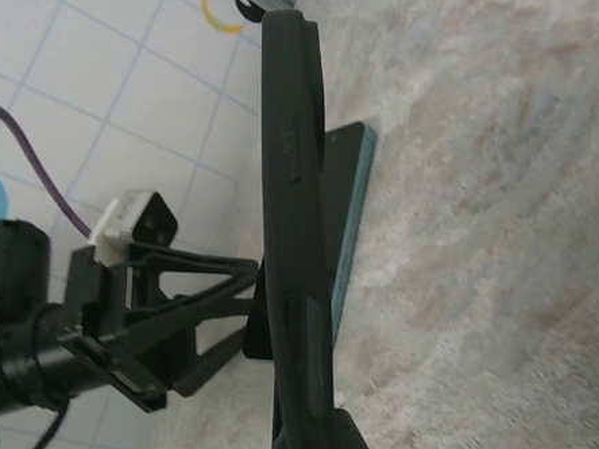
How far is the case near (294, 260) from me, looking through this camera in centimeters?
about 8 centimetres
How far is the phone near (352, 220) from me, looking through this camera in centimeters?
about 29 centimetres
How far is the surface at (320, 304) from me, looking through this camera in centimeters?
about 8 centimetres
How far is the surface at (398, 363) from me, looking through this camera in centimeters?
about 22 centimetres
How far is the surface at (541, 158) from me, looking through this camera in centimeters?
about 20 centimetres
